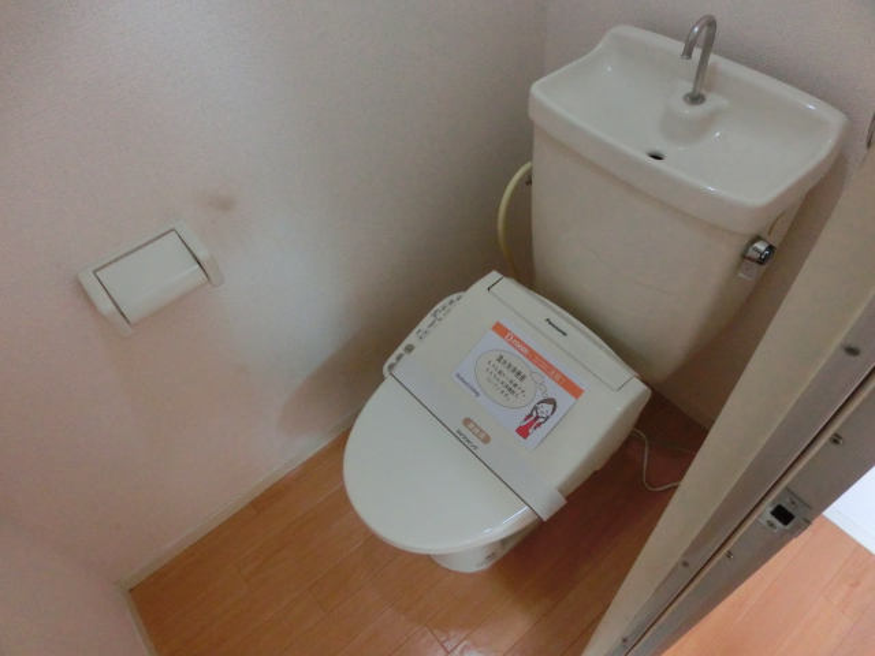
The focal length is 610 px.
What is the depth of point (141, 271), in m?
0.842
